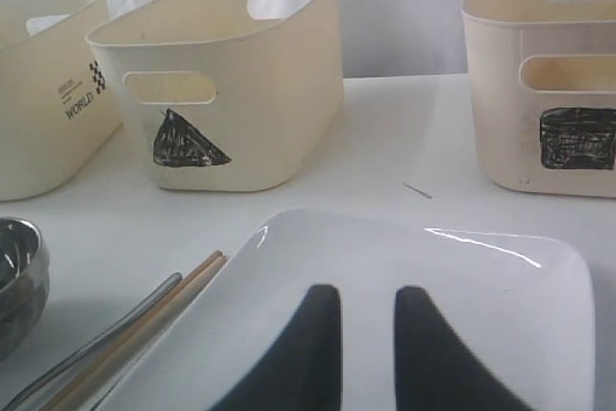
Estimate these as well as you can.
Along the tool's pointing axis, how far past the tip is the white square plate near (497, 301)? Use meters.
~0.237 m
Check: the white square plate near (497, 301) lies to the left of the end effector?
no
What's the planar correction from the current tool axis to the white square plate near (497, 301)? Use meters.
right 0.090 m and down 0.147 m
